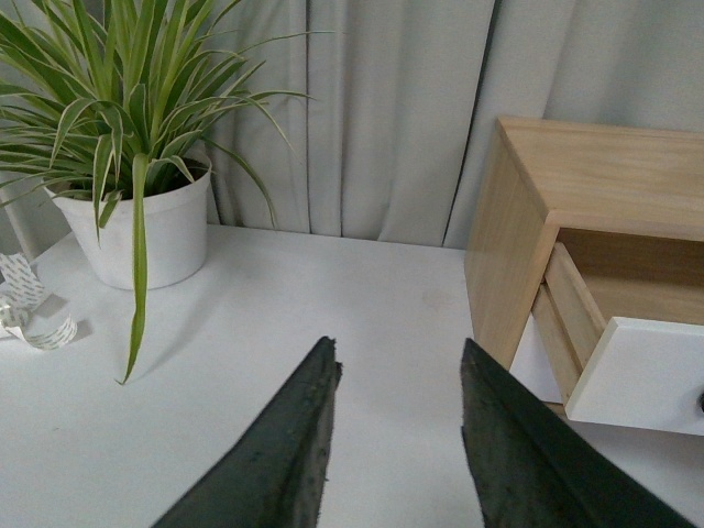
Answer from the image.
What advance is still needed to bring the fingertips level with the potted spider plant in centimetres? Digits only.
38.8
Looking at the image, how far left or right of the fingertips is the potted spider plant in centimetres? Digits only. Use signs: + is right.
-21.9
